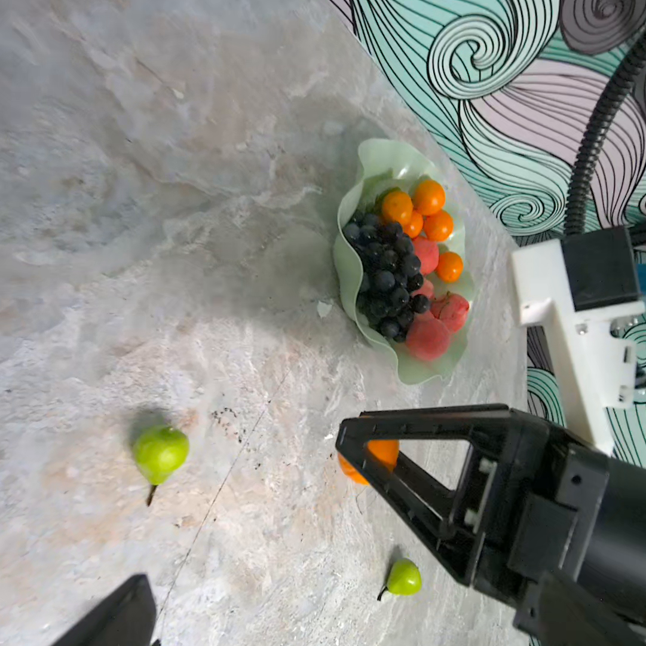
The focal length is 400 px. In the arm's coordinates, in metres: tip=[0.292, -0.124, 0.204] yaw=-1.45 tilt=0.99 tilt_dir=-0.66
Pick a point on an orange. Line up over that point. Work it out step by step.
Orange: at (429, 198)
Going straight down, the gripper lands at: (84, 502)
Error right in the image ≈ 0.267 m
Error up in the image ≈ 0.259 m
Image right, in the arm's axes = (cos(yaw), sin(yaw)) = (cos(-1.45), sin(-1.45)) = (0.121, -0.993)
Image up, in the arm's axes = (-sin(yaw), cos(yaw)) = (0.993, 0.121)
Move = error right * image right + error up * image up = 0.267 * (0.121, -0.993) + 0.259 * (0.993, 0.121) = (0.289, -0.234) m
New position = tip + move = (0.292, -0.124) + (0.289, -0.234) = (0.581, -0.358) m
Distance to move = sqrt(0.289^2 + (-0.234)^2) = 0.372 m
Lined up already (within 0.02 m)? 0.372 >= 0.02, so no
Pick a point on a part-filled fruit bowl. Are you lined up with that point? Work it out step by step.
Part-filled fruit bowl: at (398, 248)
Going straight down, the gripper lands at: (84, 502)
Error right in the image ≈ 0.210 m
Error up in the image ≈ 0.188 m
Image right, in the arm's axes = (cos(yaw), sin(yaw)) = (cos(-1.45), sin(-1.45)) = (0.121, -0.993)
Image up, in the arm's axes = (-sin(yaw), cos(yaw)) = (0.993, 0.121)
Move = error right * image right + error up * image up = 0.210 * (0.121, -0.993) + 0.188 * (0.993, 0.121) = (0.212, -0.186) m
New position = tip + move = (0.292, -0.124) + (0.212, -0.186) = (0.504, -0.310) m
Distance to move = sqrt(0.212^2 + (-0.186)^2) = 0.282 m
Lined up (within 0.02 m)? 0.282 >= 0.02, so no
